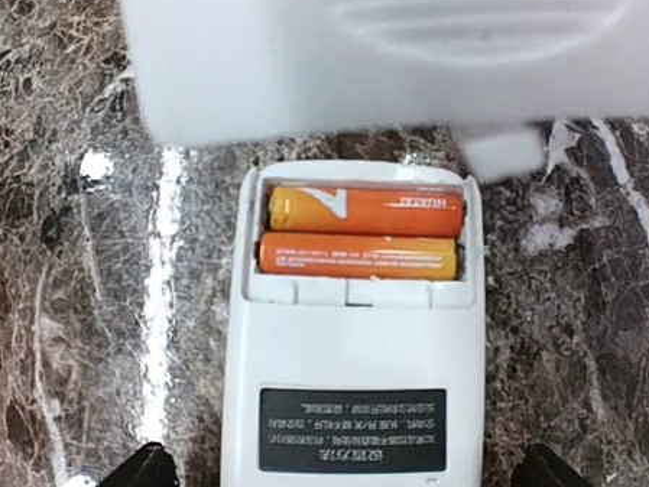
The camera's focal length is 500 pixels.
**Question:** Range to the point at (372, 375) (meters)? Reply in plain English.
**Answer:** It's 0.095 m away.

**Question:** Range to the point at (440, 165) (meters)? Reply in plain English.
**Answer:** It's 0.125 m away.

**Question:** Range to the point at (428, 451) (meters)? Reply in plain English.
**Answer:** It's 0.090 m away.

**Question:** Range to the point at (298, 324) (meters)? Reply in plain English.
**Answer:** It's 0.099 m away.

